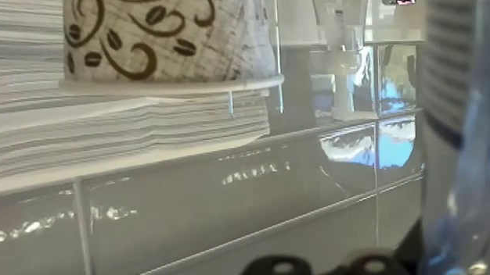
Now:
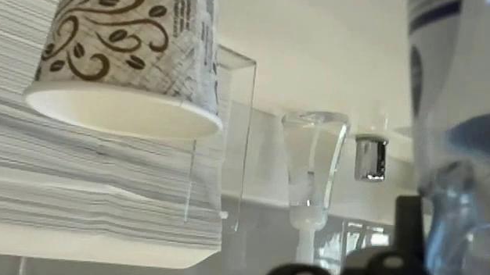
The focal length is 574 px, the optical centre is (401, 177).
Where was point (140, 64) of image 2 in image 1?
[190, 48]
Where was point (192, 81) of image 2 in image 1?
[249, 49]
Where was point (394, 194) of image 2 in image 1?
[422, 6]
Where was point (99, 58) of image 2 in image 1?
[141, 50]
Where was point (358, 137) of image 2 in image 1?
out of view
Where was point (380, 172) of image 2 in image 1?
out of view
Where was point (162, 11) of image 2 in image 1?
out of view
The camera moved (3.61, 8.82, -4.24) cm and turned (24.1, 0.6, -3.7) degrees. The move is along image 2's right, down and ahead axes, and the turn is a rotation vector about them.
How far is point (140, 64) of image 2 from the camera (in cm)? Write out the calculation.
In image 1: (190, 48)
Lens distortion: small
With the camera's turn undone = (190, 48) rotated by (-24.1, -0.6, 3.7) degrees = (186, 279)
Parallax in y = 279 - 64 = 215 px
Pixels from centre = 279 - 177 = 102 px
Depth = (focal length * move down - pixels from centre * move ahead) / parallax = (574 * 8.82 - 102 * (-4.24)) / 215 = (5062.68 - (-432.48)) / 215 = 5495.16 / 215 = 25.6 cm
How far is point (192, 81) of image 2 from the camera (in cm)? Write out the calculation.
In image 1: (249, 49)
Lens distortion: small
With the camera's turn undone = (249, 49) rotated by (-24.1, -0.6, 3.7) degrees = (244, 284)
Parallax in y = 284 - 81 = 203 px
Pixels from centre = 284 - 177 = 107 px
Depth = (focal length * move down - pixels from centre * move ahead) / parallax = (574 * 8.82 - 107 * (-4.24)) / 203 = (5062.68 - (-453.68)) / 203 = 5516.36 / 203 = 27.2 cm
